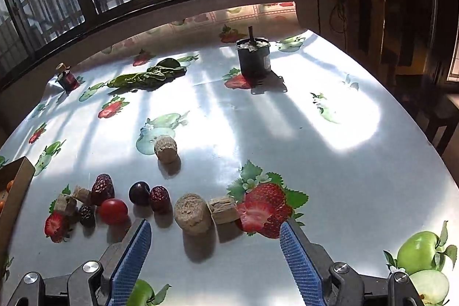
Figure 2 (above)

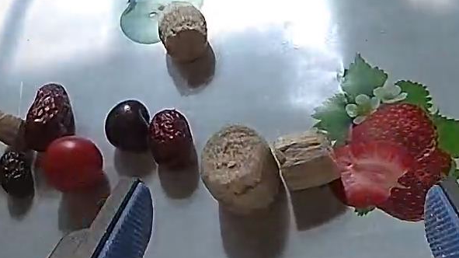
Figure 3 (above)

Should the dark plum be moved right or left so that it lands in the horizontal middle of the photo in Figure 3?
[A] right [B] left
A
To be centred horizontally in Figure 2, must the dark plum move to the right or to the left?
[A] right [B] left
A
